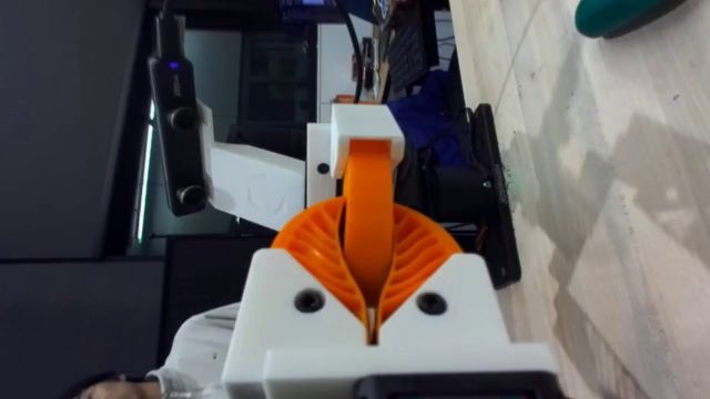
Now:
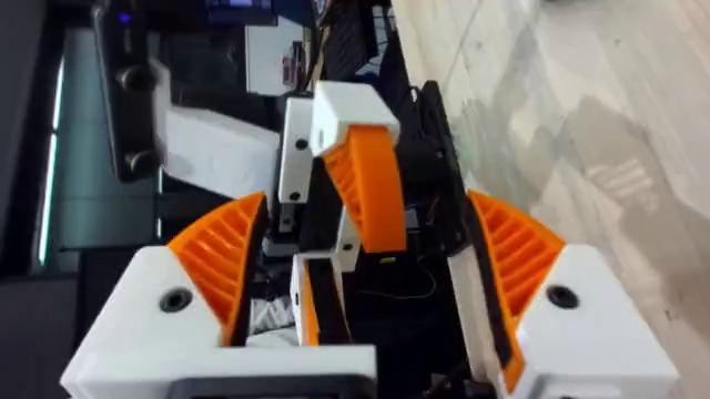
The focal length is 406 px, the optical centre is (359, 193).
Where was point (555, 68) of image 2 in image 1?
[607, 111]
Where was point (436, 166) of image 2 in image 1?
[482, 195]
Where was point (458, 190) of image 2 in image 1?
[506, 222]
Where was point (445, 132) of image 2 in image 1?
[495, 160]
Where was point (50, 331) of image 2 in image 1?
[140, 307]
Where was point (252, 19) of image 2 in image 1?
[324, 18]
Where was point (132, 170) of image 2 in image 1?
[182, 202]
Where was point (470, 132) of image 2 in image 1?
[520, 163]
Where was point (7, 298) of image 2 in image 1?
[107, 275]
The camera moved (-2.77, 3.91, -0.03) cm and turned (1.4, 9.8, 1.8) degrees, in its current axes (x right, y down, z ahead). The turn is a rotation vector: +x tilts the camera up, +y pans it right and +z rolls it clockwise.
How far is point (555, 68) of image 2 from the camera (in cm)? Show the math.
Same point in image 1: (607, 111)
Lens distortion: small
With the camera's turn undone = (607, 111) rotated by (-1.4, -9.8, -1.8) degrees = (517, 121)
Shift in y = 121 − 68 = 53 px
Pixels from centre = 121 − 193 = -72 px
Depth = (focal length × move down − pixels from centre × move ahead) ÷ shift = (406 × 3.91 − (-72) × (-0.03)) ÷ 53 = (1587.46 − 2.16) ÷ 53 = 1585.3 ÷ 53 = 29.9 cm
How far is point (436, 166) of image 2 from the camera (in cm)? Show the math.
Same point in image 1: (482, 195)
Lens distortion: small
With the camera's turn undone = (482, 195) rotated by (-1.4, -9.8, -1.8) degrees = (409, 202)
Shift in y = 202 − 166 = 36 px
Pixels from centre = 202 − 193 = 9 px
Depth = (focal length × move down − pixels from centre × move ahead) ÷ shift = (406 × 3.91 − 9 × (-0.03)) ÷ 36 = (1587.46 − (-0.27)) ÷ 36 = 1587.73 ÷ 36 = 44.1 cm
